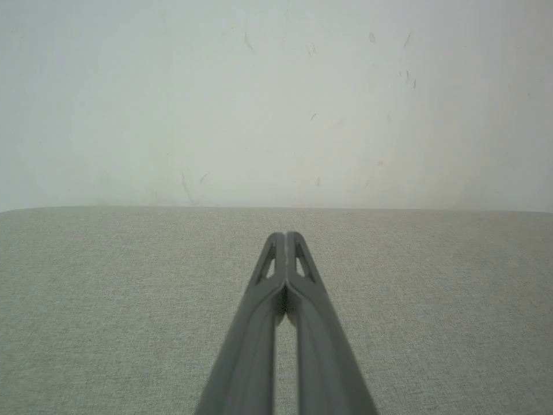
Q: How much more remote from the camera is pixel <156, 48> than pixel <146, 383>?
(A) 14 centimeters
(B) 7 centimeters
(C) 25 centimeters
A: (C)
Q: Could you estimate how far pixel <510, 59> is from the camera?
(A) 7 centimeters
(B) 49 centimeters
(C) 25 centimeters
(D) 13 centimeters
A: (B)
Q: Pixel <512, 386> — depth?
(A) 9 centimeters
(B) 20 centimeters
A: (B)
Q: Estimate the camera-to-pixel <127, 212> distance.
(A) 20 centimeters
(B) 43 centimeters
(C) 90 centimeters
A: (B)
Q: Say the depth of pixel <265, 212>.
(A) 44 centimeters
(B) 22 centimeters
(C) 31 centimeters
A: (A)
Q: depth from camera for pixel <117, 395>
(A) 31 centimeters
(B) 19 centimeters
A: (B)
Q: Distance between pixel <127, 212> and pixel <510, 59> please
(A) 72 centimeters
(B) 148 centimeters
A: (A)
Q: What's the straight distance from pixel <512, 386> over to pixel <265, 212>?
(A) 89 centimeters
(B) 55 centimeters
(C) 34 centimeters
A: (C)
